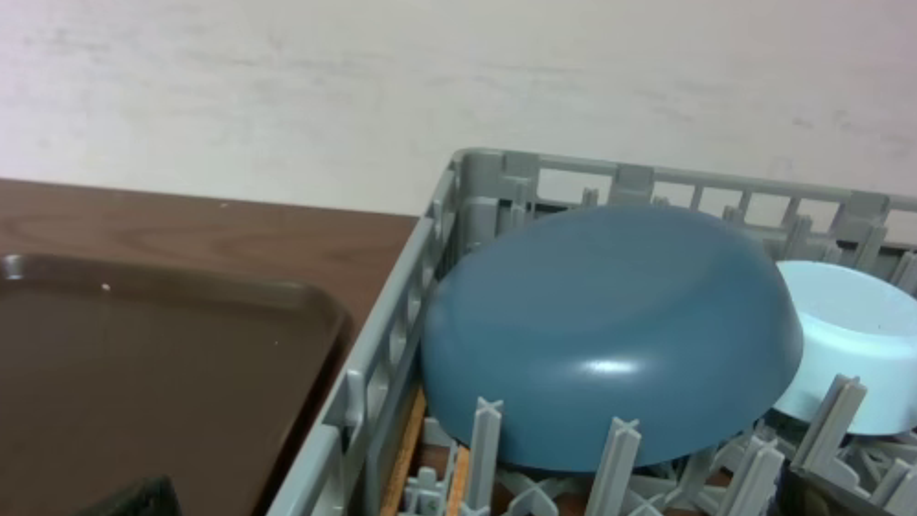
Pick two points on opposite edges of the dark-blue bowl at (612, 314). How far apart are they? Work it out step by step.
Physical size: about 17.8 cm
Edge pixels: (423, 360), (797, 314)
Size in the image = sqrt((797 - 423)^2 + (360 - 314)^2) = 377 px
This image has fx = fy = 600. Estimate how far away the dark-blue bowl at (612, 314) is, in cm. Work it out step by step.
Depth = focal length * physical size / size in the image = 600 * 17.8 / 377 = 28.3 cm
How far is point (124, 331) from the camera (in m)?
0.406
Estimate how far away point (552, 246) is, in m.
0.324
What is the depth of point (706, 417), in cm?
23.9
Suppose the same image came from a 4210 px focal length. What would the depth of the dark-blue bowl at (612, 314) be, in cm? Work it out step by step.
Depth = focal length * physical size / size in the image = 4210 * 17.8 / 377 = 198.8 cm
